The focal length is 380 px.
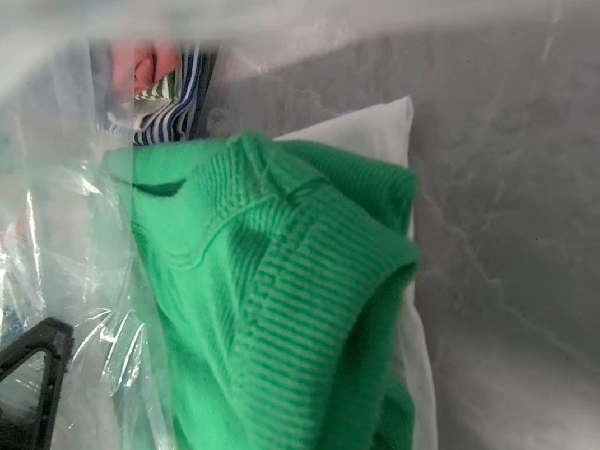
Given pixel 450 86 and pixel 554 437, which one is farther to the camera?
pixel 450 86

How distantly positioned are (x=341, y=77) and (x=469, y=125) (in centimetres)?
6.1

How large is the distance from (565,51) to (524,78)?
0.011 m

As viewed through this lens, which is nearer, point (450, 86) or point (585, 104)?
point (585, 104)

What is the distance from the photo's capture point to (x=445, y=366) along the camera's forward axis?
0.133 meters

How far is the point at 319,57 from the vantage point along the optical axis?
0.583 feet

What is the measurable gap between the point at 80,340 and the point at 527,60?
0.802ft

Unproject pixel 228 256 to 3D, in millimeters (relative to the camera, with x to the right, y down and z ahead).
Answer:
(-17, 7, 89)

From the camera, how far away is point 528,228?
0.117 metres

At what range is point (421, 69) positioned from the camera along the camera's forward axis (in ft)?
0.468

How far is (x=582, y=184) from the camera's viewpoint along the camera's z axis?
108 mm

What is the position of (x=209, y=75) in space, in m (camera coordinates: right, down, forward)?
(-0.054, -0.082, 0.230)

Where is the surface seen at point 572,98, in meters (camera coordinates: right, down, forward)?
(0.076, -0.032, 0.111)

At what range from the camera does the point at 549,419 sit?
0.363 feet

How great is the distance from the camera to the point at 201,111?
24.2 centimetres

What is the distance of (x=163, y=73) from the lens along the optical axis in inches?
8.34

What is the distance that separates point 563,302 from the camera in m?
0.110

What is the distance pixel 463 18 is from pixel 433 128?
0.033m

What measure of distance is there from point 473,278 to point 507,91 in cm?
5.6

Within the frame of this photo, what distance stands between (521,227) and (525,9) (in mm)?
60
